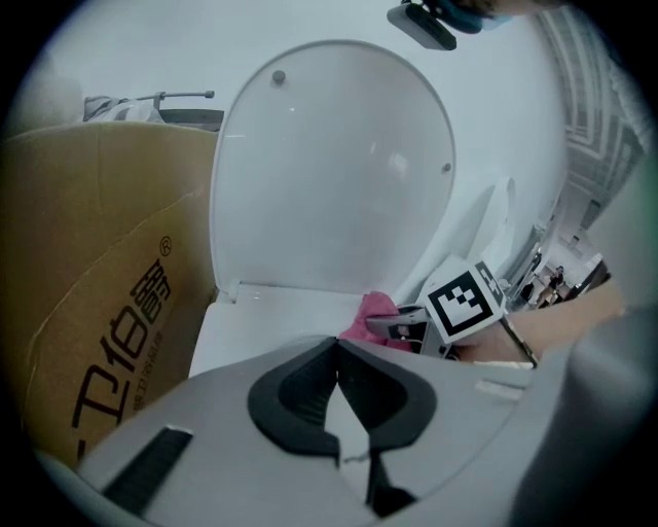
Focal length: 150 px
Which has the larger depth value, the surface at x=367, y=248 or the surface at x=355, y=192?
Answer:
surface at x=367, y=248
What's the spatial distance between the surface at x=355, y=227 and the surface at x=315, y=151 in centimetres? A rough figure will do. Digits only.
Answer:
12
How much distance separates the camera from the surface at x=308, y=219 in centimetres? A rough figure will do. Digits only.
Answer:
21
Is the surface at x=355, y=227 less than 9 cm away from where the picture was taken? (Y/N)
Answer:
N
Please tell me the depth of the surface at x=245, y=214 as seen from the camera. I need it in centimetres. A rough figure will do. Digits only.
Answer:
18
